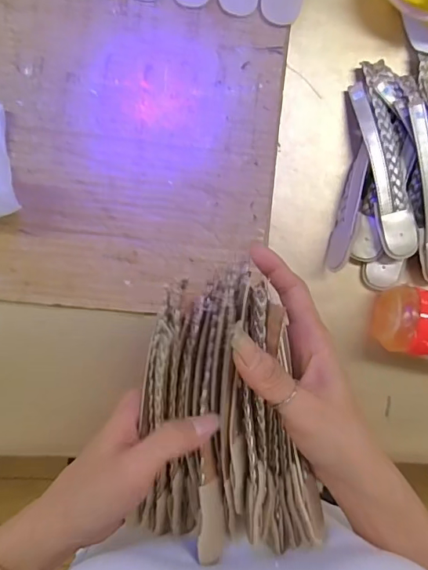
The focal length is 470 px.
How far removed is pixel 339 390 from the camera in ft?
0.907

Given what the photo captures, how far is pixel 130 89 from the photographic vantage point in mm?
355

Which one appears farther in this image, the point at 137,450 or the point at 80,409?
the point at 80,409

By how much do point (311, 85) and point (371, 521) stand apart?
31.4 cm

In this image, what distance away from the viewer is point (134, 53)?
0.352m

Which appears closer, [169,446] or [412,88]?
[169,446]

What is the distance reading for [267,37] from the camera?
0.358 metres

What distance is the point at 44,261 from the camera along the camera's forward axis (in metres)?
0.359

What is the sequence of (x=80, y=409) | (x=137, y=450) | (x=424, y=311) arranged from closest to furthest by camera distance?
1. (x=137, y=450)
2. (x=424, y=311)
3. (x=80, y=409)

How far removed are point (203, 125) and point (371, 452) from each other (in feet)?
0.841

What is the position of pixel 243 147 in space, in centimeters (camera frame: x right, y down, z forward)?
(2.3, -10.9, 36.5)

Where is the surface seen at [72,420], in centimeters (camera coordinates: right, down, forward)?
(-11.0, 10.5, 37.4)

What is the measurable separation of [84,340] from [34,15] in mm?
250

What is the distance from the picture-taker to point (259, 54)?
0.358 meters

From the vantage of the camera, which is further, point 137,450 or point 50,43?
point 50,43

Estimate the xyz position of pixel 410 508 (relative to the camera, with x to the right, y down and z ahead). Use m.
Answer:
(0.116, 0.131, 0.284)

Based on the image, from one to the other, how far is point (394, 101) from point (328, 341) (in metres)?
0.200

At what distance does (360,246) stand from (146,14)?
245mm

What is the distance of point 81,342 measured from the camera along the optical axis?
36.7cm

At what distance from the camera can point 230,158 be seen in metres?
0.365

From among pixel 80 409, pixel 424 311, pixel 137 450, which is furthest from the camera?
pixel 80 409

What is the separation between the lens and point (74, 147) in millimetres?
356

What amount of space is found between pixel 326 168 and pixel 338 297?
0.348 ft
